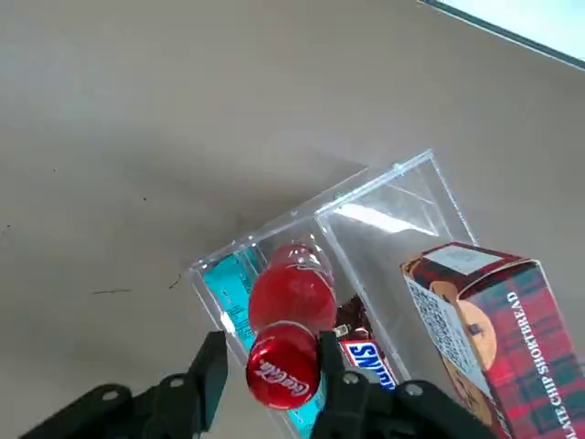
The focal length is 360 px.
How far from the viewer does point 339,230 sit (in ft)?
1.26

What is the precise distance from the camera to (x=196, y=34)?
37.2 cm

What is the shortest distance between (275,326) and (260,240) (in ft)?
0.79

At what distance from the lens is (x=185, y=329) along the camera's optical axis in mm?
397

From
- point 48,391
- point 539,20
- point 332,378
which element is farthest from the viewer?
point 48,391

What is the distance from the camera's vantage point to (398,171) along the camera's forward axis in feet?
0.69

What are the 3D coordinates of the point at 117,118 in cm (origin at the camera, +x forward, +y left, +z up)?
(37.9, 19.0, 11.1)

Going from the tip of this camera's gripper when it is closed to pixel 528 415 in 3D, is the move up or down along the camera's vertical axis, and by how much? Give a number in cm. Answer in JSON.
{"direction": "down", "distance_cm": 3.2}

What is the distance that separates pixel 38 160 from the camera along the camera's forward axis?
0.38 metres

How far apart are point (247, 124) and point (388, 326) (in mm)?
270

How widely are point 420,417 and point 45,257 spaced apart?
17.00 inches

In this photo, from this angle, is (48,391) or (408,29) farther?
(48,391)

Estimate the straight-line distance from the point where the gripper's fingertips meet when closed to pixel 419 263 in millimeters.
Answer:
107

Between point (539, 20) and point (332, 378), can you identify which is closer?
point (332, 378)

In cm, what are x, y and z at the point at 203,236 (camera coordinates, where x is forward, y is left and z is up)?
(38.9, 9.9, -1.7)

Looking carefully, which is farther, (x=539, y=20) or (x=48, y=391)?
(x=48, y=391)

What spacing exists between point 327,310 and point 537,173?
33.2 centimetres

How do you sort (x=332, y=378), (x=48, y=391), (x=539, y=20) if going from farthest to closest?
1. (x=48, y=391)
2. (x=539, y=20)
3. (x=332, y=378)

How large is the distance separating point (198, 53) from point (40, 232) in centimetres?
26.3

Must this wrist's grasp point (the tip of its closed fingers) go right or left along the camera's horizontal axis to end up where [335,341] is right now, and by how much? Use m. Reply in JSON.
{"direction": "right", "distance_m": 0.025}

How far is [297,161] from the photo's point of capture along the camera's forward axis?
1.252ft

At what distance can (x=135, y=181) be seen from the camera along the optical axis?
1.261 ft

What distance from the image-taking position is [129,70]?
375mm

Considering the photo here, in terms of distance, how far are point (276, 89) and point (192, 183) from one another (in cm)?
13.5

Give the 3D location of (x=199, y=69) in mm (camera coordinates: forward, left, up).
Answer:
(374, 100, 162)

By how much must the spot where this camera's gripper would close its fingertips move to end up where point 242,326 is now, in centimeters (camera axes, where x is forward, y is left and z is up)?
(20.4, 4.3, -5.3)

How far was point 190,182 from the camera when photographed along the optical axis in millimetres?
384
